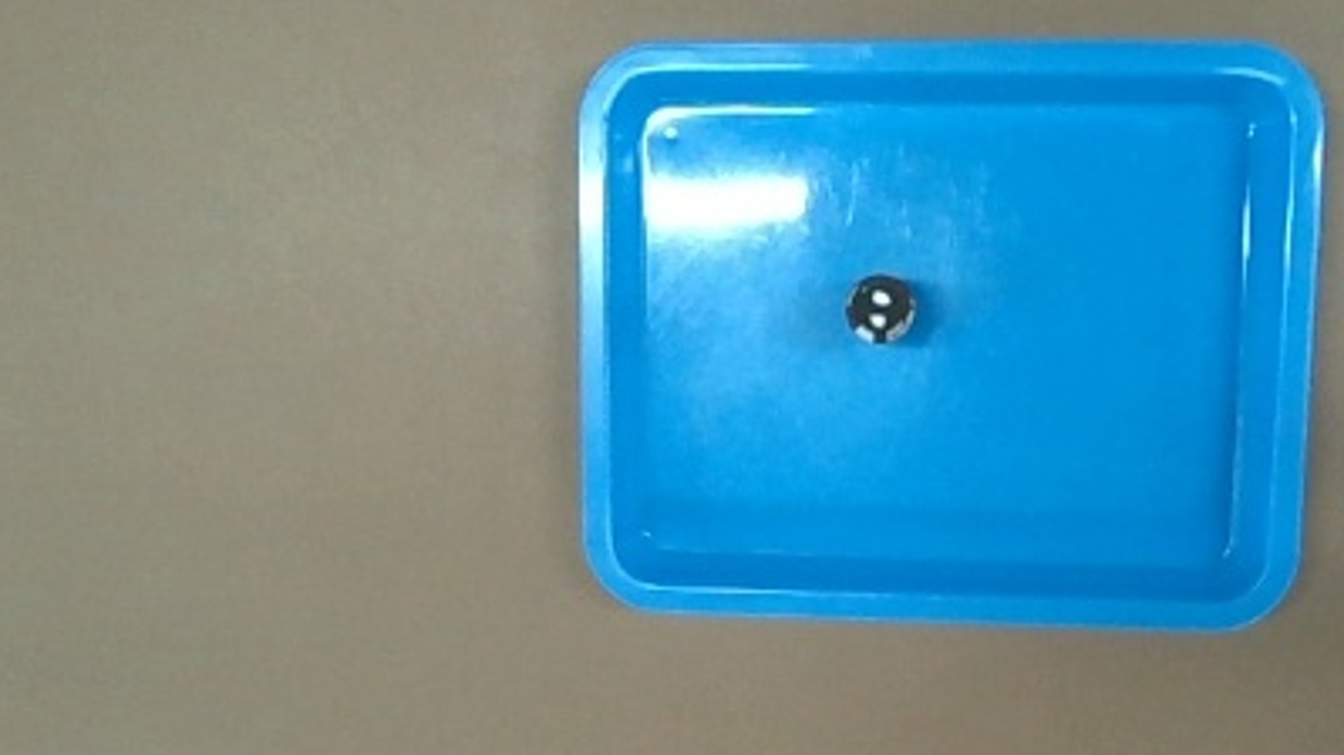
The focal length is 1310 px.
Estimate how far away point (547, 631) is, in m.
0.667
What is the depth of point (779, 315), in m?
0.633
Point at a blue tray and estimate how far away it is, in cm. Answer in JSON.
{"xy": [1076, 439], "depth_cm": 63.1}
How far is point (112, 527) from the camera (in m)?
0.677
